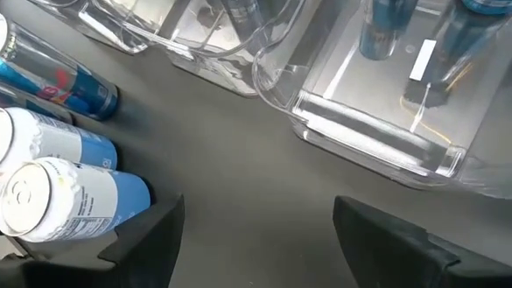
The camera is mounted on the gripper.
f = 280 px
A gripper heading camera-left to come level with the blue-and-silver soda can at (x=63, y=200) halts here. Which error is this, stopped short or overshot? stopped short
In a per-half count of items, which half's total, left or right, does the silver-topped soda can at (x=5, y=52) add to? left
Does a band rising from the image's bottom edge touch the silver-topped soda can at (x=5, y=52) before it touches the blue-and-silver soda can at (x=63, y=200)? no
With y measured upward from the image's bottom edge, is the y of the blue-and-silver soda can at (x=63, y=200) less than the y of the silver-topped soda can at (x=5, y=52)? yes
